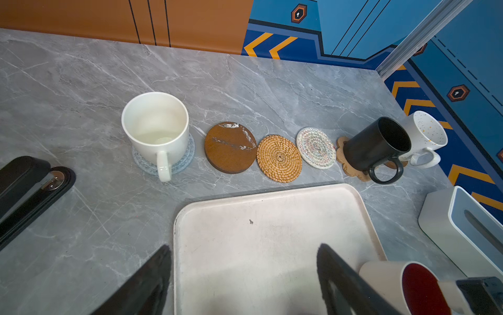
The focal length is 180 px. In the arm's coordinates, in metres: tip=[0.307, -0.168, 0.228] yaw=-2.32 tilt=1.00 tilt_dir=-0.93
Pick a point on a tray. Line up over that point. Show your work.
Tray: pixel (272, 207)
Where the gripper would land: (207, 260)
Gap right in the image ≈ 0.113 m
Gap up in the image ≈ 0.080 m
Image right, in the arm's axes = (cos(yaw), sin(yaw)) = (cos(-2.32), sin(-2.32)) = (-0.681, -0.732)
Image up, in the arm's axes = (-sin(yaw), cos(yaw)) = (0.732, -0.681)
Move = gap right × image right + gap up × image up = 0.113 × (-0.681, -0.732) + 0.080 × (0.732, -0.681) = (-0.018, -0.137) m
Goal = tip + move = (0.307, -0.168) + (-0.018, -0.137) = (0.289, -0.305) m
Distance to move = √((-0.018)² + (-0.137)²) = 0.138 m
Lined up before moving (within 0.02 m)? 0.138 ≥ 0.02, so no
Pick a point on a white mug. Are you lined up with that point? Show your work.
White mug: pixel (157, 128)
Where the gripper would land: (207, 260)
Gap right in the image ≈ -0.105 m
Gap up in the image ≈ 0.184 m
Image right, in the arm's axes = (cos(yaw), sin(yaw)) = (cos(-2.32), sin(-2.32)) = (-0.681, -0.732)
Image up, in the arm's axes = (-sin(yaw), cos(yaw)) = (0.732, -0.681)
Move = gap right × image right + gap up × image up = -0.105 × (-0.681, -0.732) + 0.184 × (0.732, -0.681) = (0.206, -0.048) m
Goal = tip + move = (0.307, -0.168) + (0.206, -0.048) = (0.513, -0.216) m
Distance to move = √(0.206² + (-0.048)²) = 0.212 m
Lined up (within 0.02 m)? 0.212 ≥ 0.02, so no
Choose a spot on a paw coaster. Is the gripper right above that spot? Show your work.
Paw coaster: pixel (342, 160)
Where the gripper would land: (207, 260)
Gap right in the image ≈ 0.306 m
Gap up in the image ≈ 0.195 m
Image right, in the arm's axes = (cos(yaw), sin(yaw)) = (cos(-2.32), sin(-2.32)) = (-0.681, -0.732)
Image up, in the arm's axes = (-sin(yaw), cos(yaw)) = (0.732, -0.681)
Move = gap right × image right + gap up × image up = 0.306 × (-0.681, -0.732) + 0.195 × (0.732, -0.681) = (-0.066, -0.357) m
Goal = tip + move = (0.307, -0.168) + (-0.066, -0.357) = (0.241, -0.525) m
Distance to move = √((-0.066)² + (-0.357)²) = 0.363 m
Lined up (within 0.02 m)? 0.363 ≥ 0.02, so no
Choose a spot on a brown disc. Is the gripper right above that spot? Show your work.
Brown disc: pixel (230, 148)
Where the gripper would land: (207, 260)
Gap right in the image ≈ 0.027 m
Gap up in the image ≈ 0.184 m
Image right, in the arm's axes = (cos(yaw), sin(yaw)) = (cos(-2.32), sin(-2.32)) = (-0.681, -0.732)
Image up, in the arm's axes = (-sin(yaw), cos(yaw)) = (0.732, -0.681)
Move = gap right × image right + gap up × image up = 0.027 × (-0.681, -0.732) + 0.184 × (0.732, -0.681) = (0.116, -0.145) m
Goal = tip + move = (0.307, -0.168) + (0.116, -0.145) = (0.423, -0.313) m
Distance to move = √(0.116² + (-0.145)²) = 0.186 m
Lined up (within 0.02 m)? 0.186 ≥ 0.02, so no
